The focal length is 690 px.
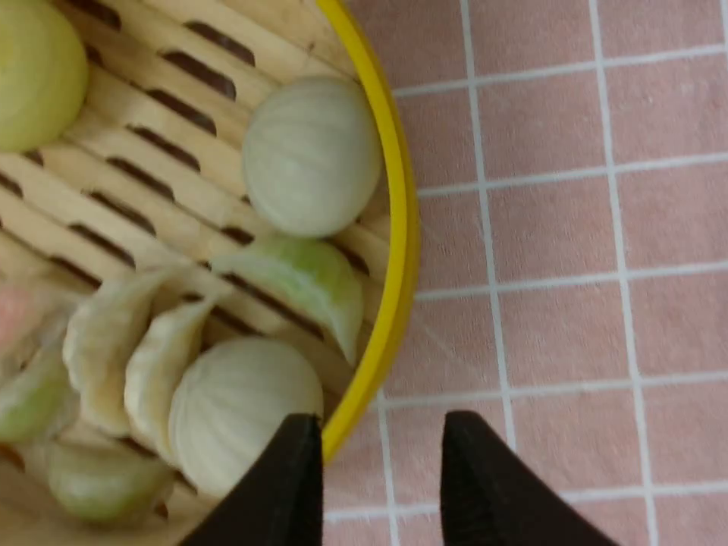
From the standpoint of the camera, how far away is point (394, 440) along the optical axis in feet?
0.892

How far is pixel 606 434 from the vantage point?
265 mm

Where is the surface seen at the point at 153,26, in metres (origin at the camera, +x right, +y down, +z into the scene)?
(-0.082, -0.095, 0.269)

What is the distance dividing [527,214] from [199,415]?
0.476ft

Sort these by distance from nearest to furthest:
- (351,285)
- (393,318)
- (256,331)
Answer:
(393,318) < (351,285) < (256,331)

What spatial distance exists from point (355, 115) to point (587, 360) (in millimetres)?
132

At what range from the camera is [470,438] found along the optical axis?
10.2cm

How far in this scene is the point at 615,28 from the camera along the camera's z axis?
0.270m

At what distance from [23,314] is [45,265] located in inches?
0.82

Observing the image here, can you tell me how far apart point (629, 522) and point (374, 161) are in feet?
0.555

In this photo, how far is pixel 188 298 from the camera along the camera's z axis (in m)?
0.259

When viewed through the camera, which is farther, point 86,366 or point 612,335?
point 612,335

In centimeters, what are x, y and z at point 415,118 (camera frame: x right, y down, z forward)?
(2.0, -6.2, 27.6)

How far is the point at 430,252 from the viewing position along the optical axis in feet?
0.897

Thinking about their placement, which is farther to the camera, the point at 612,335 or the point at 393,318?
the point at 612,335

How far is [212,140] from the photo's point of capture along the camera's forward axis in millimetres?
262

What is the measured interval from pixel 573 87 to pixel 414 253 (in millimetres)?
103

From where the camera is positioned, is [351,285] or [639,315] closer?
[351,285]

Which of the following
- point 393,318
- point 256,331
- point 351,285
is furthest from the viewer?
point 256,331

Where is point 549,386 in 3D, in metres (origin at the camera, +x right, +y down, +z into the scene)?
(0.072, 0.044, 0.267)

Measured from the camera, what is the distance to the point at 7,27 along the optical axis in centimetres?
23.3

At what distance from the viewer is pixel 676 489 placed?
262 mm

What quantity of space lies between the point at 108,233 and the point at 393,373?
123 millimetres
